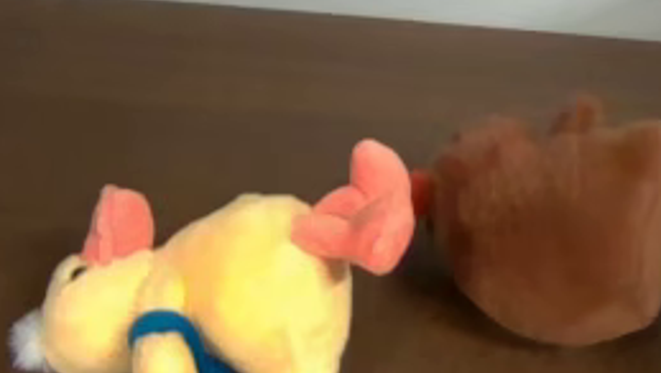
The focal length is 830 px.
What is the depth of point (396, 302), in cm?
36.7
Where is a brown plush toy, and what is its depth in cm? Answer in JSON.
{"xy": [562, 236], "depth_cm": 32.5}
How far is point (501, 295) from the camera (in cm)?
33.6
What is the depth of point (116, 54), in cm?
54.0
